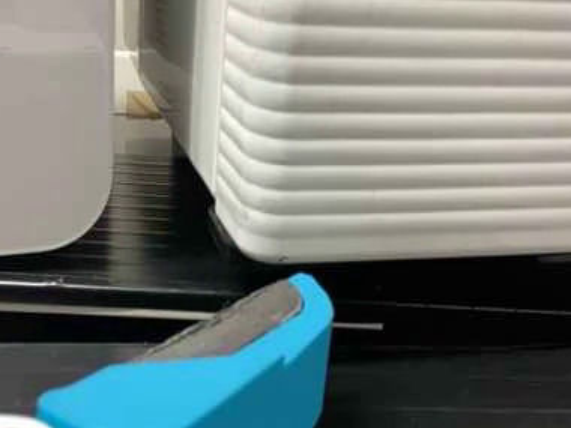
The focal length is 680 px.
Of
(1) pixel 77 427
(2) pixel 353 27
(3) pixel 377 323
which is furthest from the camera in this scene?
(3) pixel 377 323

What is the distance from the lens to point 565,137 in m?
0.267

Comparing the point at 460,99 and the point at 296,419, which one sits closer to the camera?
the point at 296,419

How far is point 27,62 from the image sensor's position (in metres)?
0.251

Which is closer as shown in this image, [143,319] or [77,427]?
[77,427]

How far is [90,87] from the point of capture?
26.4 centimetres

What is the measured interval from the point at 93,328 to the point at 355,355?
0.388 ft

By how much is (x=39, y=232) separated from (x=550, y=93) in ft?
0.689

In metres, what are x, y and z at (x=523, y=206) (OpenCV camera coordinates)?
(0.093, -0.003, 0.278)

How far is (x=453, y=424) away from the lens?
252 millimetres

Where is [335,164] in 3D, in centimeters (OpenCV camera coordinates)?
(1.8, -1.8, 24.9)

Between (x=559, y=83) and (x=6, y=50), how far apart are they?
203mm

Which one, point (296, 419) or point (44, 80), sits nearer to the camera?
point (296, 419)

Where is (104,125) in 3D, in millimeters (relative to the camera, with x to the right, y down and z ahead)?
(-75, -37, 274)

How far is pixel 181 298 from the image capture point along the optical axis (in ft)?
0.984

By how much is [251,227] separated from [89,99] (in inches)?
3.30

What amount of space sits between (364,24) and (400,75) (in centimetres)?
2.3

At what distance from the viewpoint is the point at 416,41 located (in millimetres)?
236

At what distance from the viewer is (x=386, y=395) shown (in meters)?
0.262

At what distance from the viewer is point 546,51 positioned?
249 millimetres

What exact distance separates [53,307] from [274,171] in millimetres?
123

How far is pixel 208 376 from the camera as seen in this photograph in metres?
0.101

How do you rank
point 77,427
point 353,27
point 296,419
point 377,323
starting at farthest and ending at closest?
point 377,323 > point 353,27 > point 296,419 > point 77,427
